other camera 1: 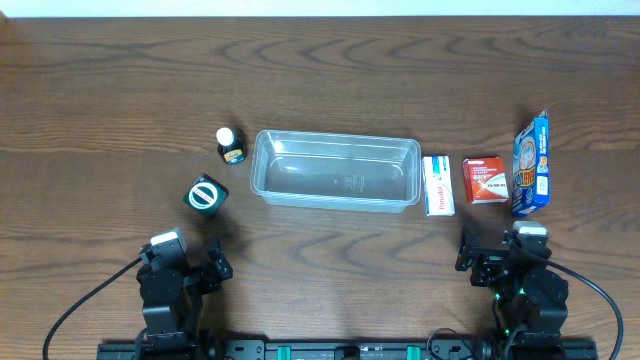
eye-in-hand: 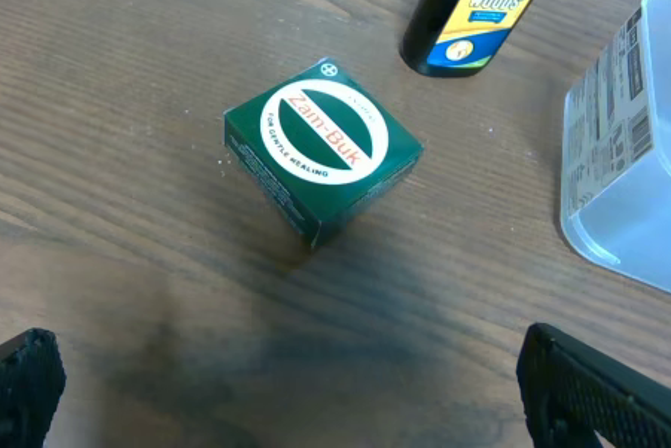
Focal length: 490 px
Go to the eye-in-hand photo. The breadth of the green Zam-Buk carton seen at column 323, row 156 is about 6.5 centimetres.
